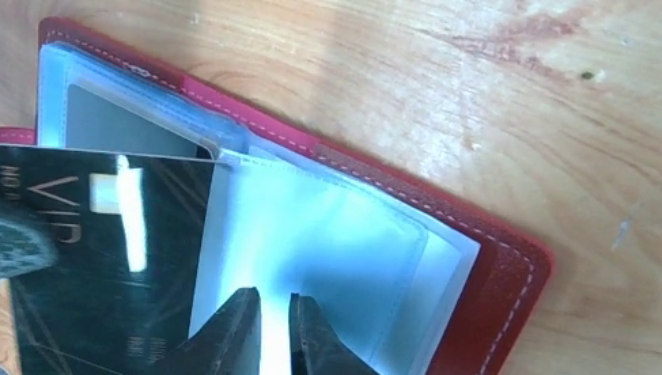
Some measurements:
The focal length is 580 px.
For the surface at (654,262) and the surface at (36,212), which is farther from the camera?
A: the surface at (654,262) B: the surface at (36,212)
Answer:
B: the surface at (36,212)
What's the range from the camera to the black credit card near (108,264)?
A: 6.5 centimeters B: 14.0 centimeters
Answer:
B: 14.0 centimeters
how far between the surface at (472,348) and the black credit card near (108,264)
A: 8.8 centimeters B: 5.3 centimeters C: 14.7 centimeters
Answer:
A: 8.8 centimeters
